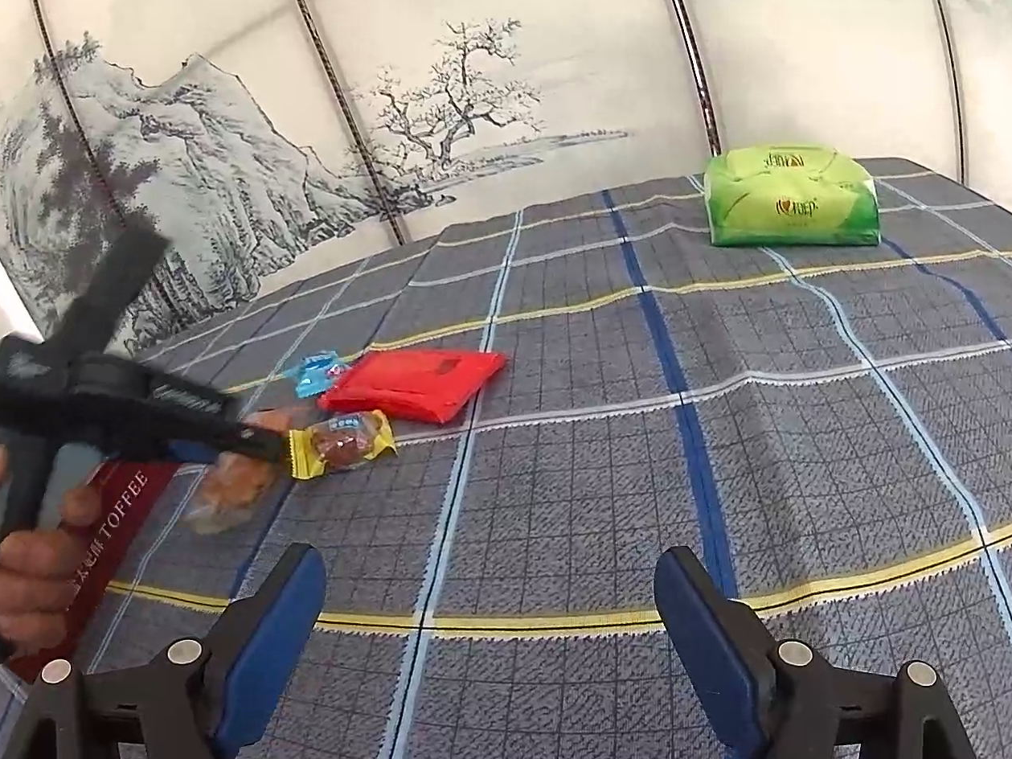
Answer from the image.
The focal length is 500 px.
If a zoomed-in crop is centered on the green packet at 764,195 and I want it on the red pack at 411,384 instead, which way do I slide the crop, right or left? left
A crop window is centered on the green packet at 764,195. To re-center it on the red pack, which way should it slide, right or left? left
